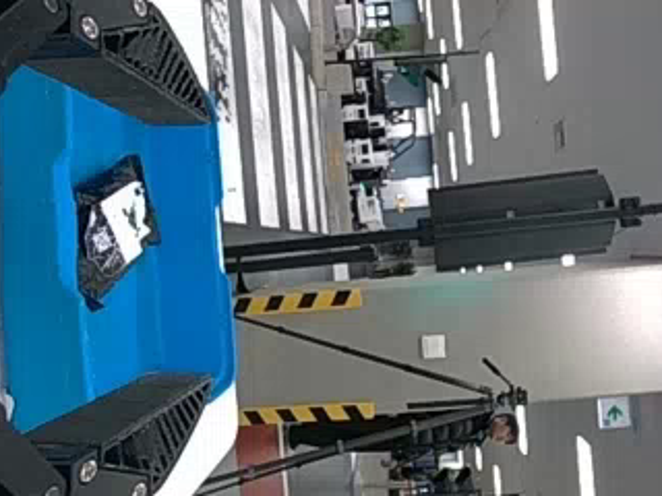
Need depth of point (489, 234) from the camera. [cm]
170.2 centimeters

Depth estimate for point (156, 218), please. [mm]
509 millimeters

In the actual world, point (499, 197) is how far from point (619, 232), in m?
2.122 meters

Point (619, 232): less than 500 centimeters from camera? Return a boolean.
true

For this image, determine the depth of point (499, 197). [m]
1.751 meters

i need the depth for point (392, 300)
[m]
2.503 meters

